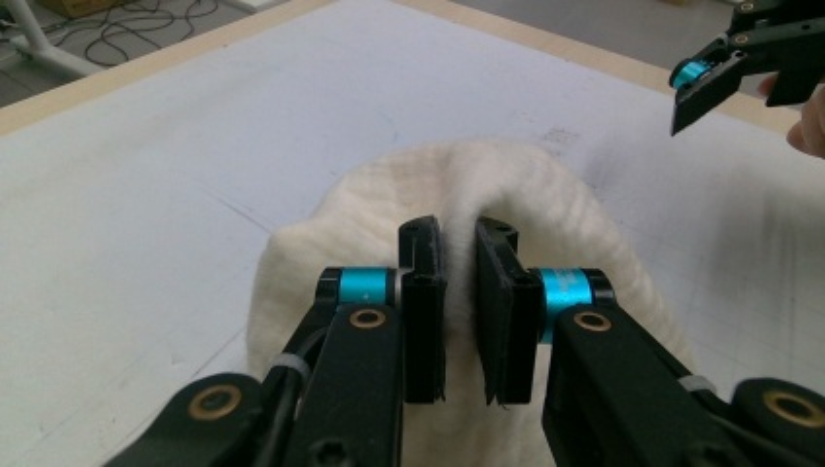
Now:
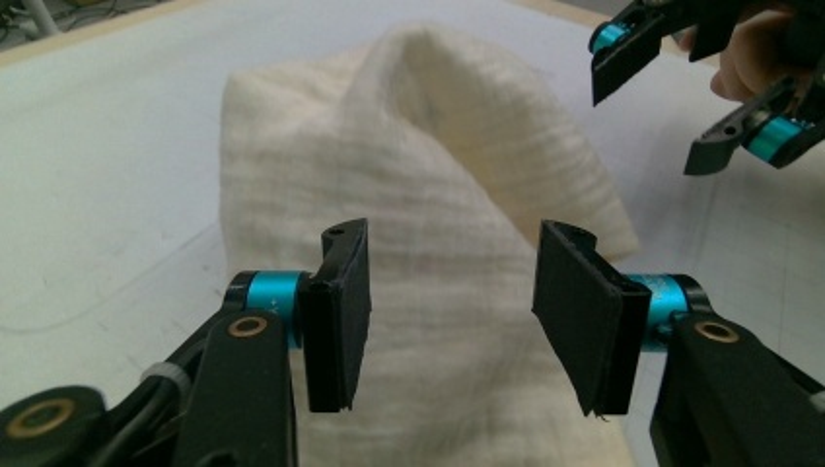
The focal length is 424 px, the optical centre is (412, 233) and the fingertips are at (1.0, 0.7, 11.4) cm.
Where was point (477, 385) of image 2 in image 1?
out of view
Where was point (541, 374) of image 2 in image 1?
out of view
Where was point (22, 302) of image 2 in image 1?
[14, 460]
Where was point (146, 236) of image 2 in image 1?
[155, 360]
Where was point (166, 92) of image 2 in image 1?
[170, 167]
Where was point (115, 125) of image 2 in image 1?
[117, 212]
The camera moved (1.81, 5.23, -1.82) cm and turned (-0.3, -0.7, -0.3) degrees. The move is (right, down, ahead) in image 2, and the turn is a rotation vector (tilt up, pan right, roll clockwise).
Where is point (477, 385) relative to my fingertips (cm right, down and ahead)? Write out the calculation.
Same point in image 1: out of view, so can't triangulate
Depth ~ 14.9 cm
Right of the camera = (x - centre x) * depth / focal length = (477 - 412) * 14.9 / 424 = 2.3 cm
Down from the camera = (y - centre y) * depth / focal length = (385 - 233) * 14.9 / 424 = 5.3 cm
Offset = (right, down, depth) - fingertips = (2.3, 5.3, 14.9) - (1.0, 0.7, 11.4) = (1.3, 4.6, 3.5) cm
Would the fingertips close on that exact spot? no
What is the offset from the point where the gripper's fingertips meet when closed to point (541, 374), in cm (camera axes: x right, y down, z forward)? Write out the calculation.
Same point in image 1: out of view, so can't triangulate
Depth ~ 15.3 cm
Right of the camera = (x - centre x) * depth / focal length = (541 - 412) * 15.3 / 424 = 4.7 cm
Down from the camera = (y - centre y) * depth / focal length = (374 - 233) * 15.3 / 424 = 5.1 cm
Offset = (right, down, depth) - fingertips = (4.7, 5.1, 15.3) - (1.0, 0.7, 11.4) = (3.7, 4.4, 3.9) cm
Would the fingertips close on that exact spot? no
